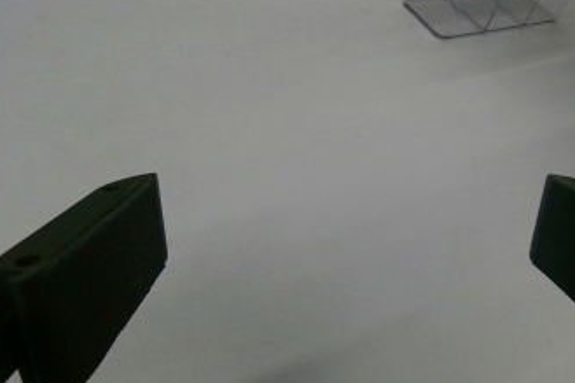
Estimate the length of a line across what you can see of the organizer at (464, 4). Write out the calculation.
Physical span ≈ 13.3 cm
Edge pixels: (406, 6), (565, 6)
Span in the image = 565 - 406 = 159 px
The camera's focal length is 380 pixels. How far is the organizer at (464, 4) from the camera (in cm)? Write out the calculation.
Depth = focal length · physical span / span in the image = 380 · 13.3 / 159 = 31.8 cm
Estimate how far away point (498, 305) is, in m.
0.165
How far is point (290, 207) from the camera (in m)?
0.184
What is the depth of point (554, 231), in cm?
9.0
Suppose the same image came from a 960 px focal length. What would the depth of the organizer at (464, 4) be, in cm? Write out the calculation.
Depth = focal length · physical span / span in the image = 960 · 13.3 / 159 = 80.3 cm
